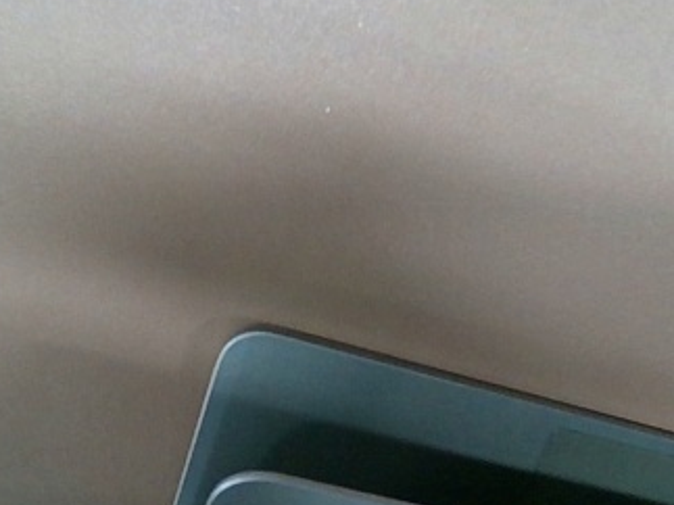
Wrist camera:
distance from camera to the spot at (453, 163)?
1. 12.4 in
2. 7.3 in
2
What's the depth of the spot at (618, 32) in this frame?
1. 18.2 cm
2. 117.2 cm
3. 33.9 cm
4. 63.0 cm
1
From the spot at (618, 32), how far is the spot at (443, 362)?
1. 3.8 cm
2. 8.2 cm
2
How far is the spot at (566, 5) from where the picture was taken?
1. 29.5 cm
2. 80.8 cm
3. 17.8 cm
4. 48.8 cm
3
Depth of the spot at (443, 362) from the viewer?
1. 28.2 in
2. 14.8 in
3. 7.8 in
3
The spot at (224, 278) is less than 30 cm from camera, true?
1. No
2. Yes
2
